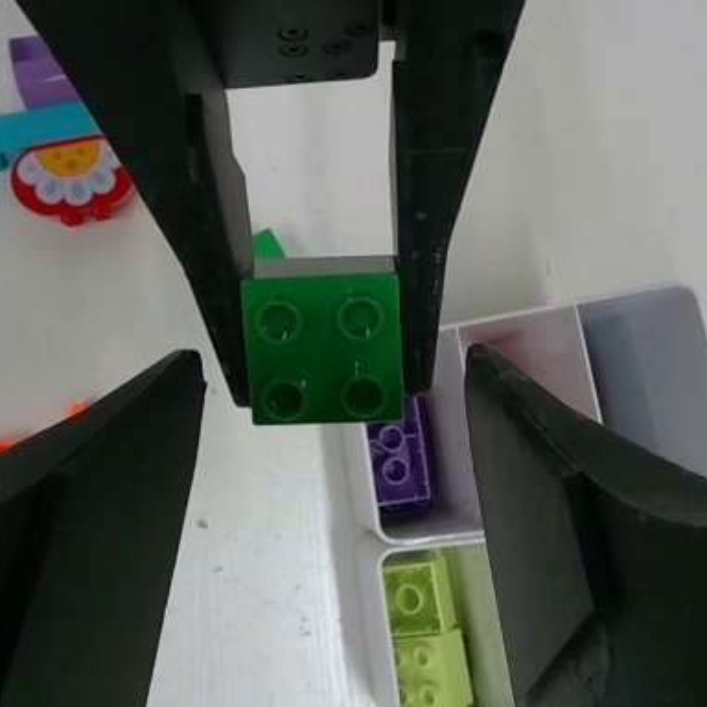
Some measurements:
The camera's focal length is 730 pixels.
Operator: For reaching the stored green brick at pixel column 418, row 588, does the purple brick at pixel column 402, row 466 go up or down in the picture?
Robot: Down.
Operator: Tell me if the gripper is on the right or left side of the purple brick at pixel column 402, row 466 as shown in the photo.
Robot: Left.
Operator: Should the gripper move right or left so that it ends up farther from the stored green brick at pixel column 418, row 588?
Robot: Left.
